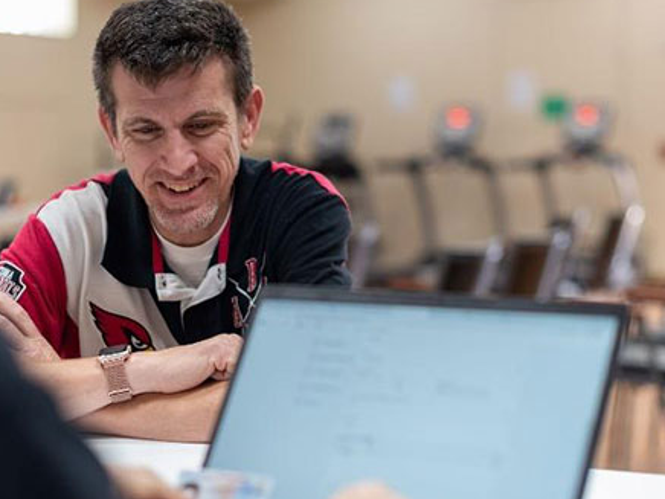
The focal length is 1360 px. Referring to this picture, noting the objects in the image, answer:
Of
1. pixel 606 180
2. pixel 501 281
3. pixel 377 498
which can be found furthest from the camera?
pixel 606 180

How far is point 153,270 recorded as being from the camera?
2.05 metres

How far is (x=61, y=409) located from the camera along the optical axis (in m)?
0.69

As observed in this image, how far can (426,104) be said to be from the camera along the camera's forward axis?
486 inches

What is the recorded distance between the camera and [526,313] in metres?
1.18

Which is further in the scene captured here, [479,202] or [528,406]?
[479,202]

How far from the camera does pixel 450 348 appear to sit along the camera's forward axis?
1.19 meters

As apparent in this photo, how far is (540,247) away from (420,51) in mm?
7610

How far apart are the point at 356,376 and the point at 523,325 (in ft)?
0.52

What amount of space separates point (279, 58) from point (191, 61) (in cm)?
1109

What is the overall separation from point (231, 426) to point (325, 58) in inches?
459

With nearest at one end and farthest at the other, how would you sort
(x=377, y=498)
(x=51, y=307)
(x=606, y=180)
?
1. (x=377, y=498)
2. (x=51, y=307)
3. (x=606, y=180)

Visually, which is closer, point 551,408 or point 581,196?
point 551,408

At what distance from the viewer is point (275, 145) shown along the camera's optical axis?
1302 centimetres

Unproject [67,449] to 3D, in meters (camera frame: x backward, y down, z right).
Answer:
(-0.66, 0.10, -0.13)

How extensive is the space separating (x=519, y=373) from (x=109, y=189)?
1.13m

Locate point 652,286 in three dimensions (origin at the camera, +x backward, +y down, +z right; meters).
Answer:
(-5.62, 0.15, 1.31)

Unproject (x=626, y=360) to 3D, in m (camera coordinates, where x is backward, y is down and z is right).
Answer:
(-4.87, 0.40, 1.05)

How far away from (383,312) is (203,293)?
2.77 feet

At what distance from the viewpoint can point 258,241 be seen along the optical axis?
208 cm

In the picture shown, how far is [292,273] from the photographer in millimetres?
2052

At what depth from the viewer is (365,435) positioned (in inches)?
46.9

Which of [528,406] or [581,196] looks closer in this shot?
[528,406]
